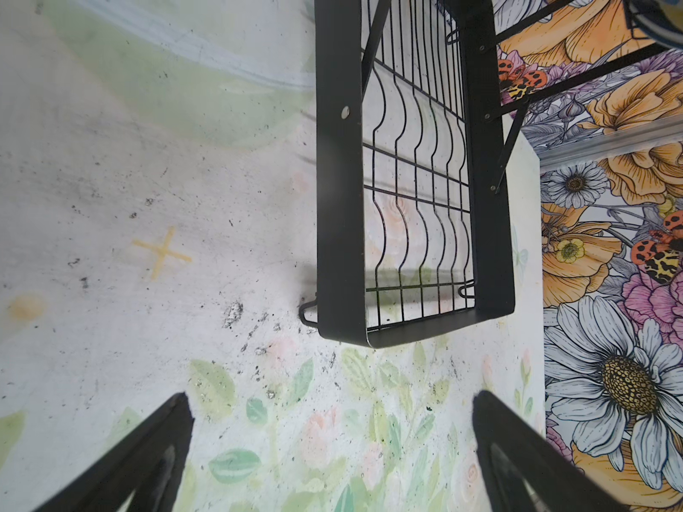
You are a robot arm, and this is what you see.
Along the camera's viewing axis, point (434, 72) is 0.368 meters out.
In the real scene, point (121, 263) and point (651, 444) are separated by 0.911 meters, point to point.
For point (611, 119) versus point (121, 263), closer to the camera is point (121, 263).
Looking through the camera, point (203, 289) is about 0.189 meters away.
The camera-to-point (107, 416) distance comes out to 0.153 meters.
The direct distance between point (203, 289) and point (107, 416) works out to 0.078 meters.
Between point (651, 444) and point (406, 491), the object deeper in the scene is point (651, 444).
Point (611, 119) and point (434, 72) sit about 0.577 meters from each other.
